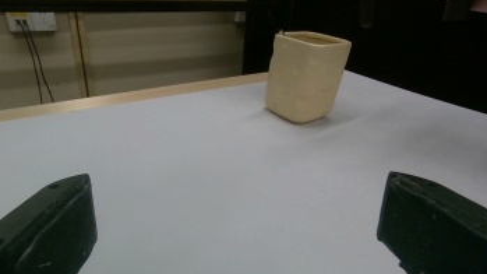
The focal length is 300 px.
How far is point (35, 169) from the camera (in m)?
0.30
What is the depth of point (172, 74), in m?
1.75
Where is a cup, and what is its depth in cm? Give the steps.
Location: (306, 76)
Opposite edges: (269, 67), (339, 86)
Span in the image = sqrt((339 - 269)^2 + (86 - 67)^2) = 73 px
Actual span: about 10.0 cm
Distance = focal length * actual span / span in the image = 300 * 10.0 / 73 = 41.1 cm
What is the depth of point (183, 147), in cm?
35.5
